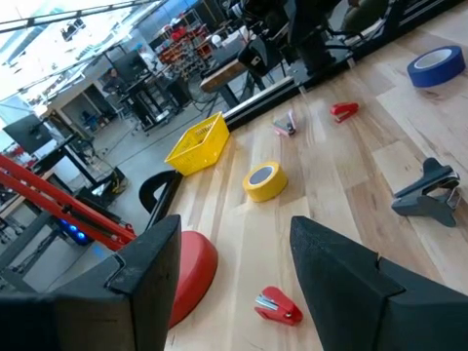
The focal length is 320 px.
If the robot picked up the yellow tape roll near (265, 180), it would carry it to the blue tape roll near (439, 64) by moving it to the right in the frame.
The answer for where the blue tape roll near (439, 64) is vertically in the image relative to the yellow tape roll near (265, 180) is up.
